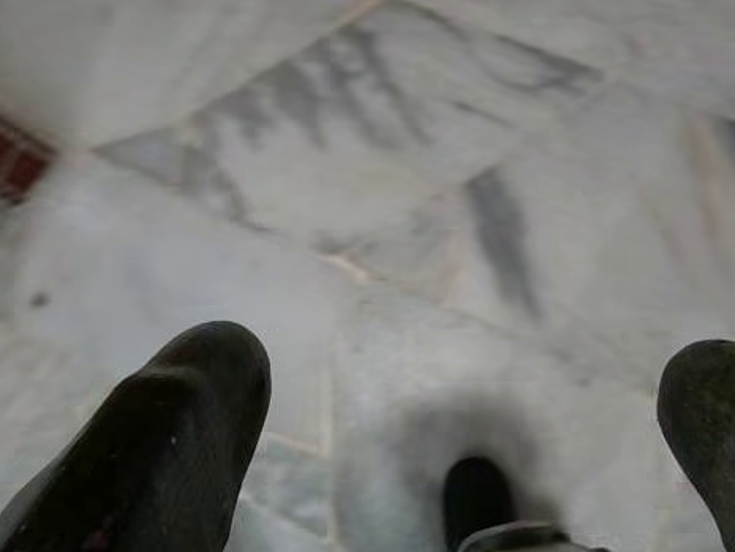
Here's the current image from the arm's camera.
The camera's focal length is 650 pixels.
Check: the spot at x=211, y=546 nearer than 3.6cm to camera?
nope

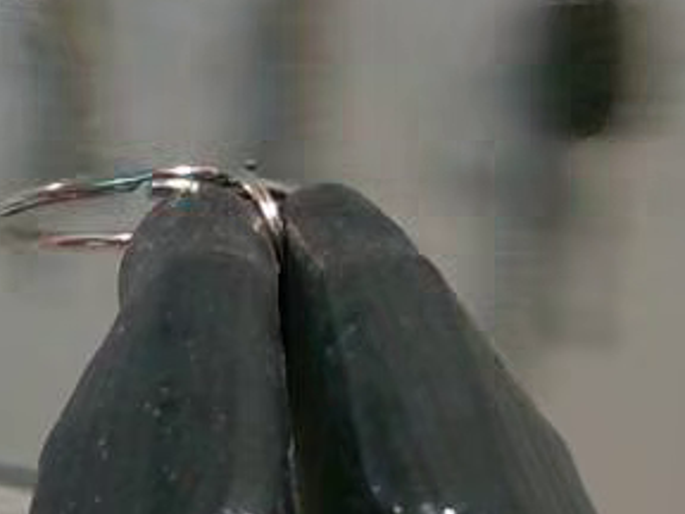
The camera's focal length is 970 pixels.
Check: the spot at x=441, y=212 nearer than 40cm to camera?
yep

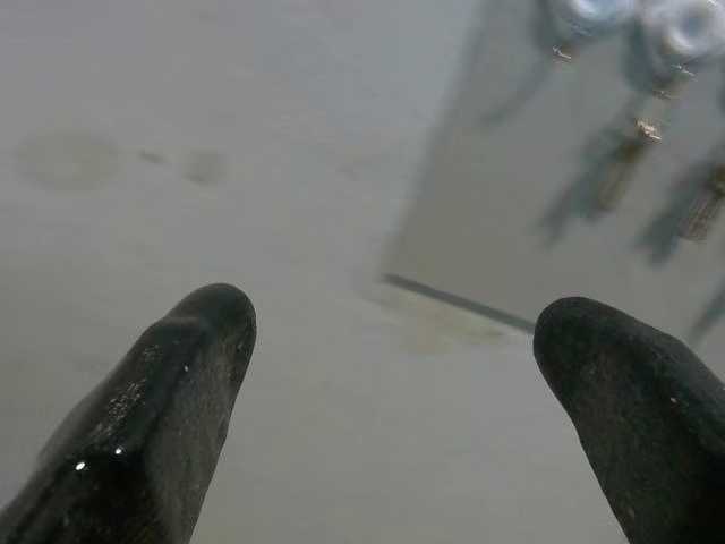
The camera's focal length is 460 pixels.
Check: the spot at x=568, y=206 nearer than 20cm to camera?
nope

